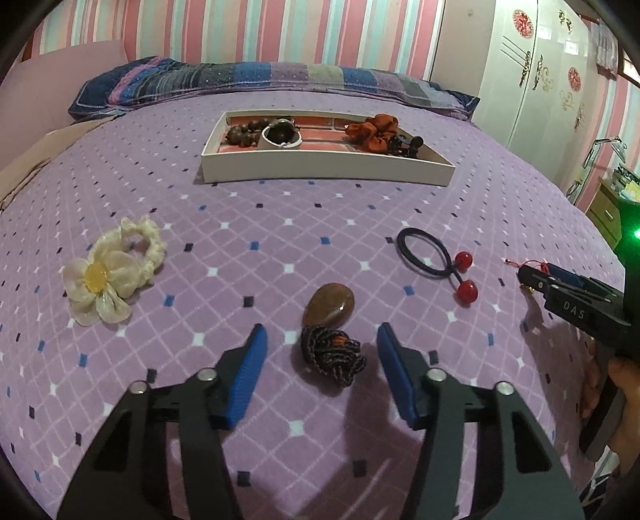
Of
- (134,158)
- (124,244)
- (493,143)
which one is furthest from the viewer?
(493,143)

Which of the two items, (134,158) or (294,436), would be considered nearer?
(294,436)

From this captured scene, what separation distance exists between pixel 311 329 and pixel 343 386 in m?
0.034

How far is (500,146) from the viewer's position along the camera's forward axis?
79.0cm

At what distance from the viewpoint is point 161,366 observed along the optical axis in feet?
0.342

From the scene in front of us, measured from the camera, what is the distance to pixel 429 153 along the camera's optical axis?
1.143 feet

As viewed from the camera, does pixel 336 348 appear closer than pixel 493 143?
Yes

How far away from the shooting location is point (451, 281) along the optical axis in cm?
17.1

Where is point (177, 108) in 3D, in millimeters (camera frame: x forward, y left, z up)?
(609, 480, 521)

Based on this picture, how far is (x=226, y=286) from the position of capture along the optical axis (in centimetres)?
15.0

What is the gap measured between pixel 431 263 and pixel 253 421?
166 mm

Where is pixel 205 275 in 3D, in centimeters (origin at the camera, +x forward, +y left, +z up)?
(15.3, 7.7, -0.9)

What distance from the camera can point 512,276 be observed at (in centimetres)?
18.7

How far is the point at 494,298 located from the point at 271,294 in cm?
17.5

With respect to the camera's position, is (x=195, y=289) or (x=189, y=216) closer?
(x=195, y=289)

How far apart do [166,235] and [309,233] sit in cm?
12.0

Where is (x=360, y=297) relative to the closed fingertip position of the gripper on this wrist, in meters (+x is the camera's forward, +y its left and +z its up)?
(0.025, -0.026, 0.012)

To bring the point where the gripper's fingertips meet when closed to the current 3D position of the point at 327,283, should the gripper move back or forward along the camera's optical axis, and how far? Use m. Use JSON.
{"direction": "forward", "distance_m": 0.021}

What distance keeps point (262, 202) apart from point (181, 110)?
2.192 ft

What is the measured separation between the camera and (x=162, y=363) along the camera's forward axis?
0.346 ft

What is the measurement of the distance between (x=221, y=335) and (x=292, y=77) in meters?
1.114

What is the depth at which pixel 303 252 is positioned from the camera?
17.8 centimetres

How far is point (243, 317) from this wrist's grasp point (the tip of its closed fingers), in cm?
4.5

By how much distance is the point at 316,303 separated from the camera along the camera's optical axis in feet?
0.458

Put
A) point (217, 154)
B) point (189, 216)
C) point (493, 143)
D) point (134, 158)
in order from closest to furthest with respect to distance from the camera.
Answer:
point (189, 216)
point (217, 154)
point (134, 158)
point (493, 143)

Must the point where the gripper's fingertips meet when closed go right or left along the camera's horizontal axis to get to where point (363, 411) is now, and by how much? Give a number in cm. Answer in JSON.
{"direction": "right", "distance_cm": 2.2}

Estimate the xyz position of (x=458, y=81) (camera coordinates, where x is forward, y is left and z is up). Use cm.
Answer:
(107.5, -89.2, 116.1)
